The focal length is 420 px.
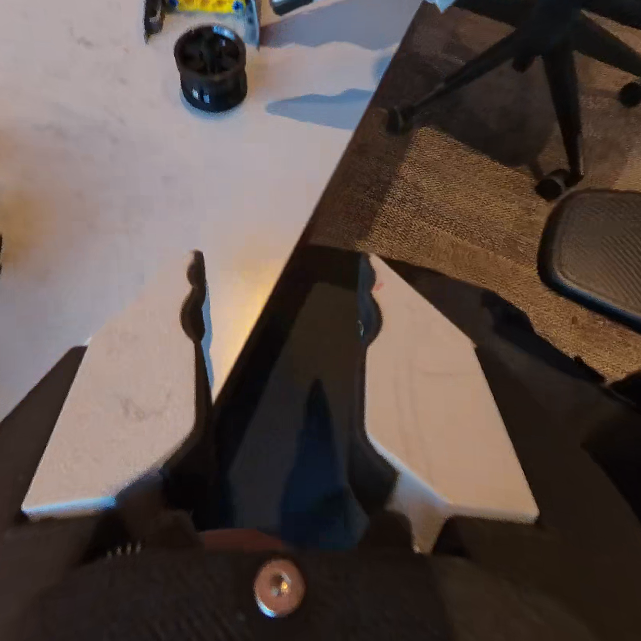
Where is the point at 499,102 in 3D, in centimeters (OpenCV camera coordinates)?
(44.8, -56.0, 107.9)

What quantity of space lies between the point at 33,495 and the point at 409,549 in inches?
2.17

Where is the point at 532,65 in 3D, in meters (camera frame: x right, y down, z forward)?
(0.552, -0.677, 1.121)

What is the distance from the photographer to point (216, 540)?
158 millimetres

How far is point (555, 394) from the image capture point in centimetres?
28.0

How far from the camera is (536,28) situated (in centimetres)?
85.1

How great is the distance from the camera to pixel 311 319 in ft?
0.946

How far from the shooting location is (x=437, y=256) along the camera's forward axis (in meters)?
0.955

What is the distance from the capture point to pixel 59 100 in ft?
0.567

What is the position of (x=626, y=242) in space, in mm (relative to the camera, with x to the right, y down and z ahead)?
(165, -44, 244)

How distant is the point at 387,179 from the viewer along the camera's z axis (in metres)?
0.988

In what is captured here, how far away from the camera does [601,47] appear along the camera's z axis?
0.967 metres

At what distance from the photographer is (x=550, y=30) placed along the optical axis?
83.9 centimetres

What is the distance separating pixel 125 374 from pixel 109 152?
0.132 meters
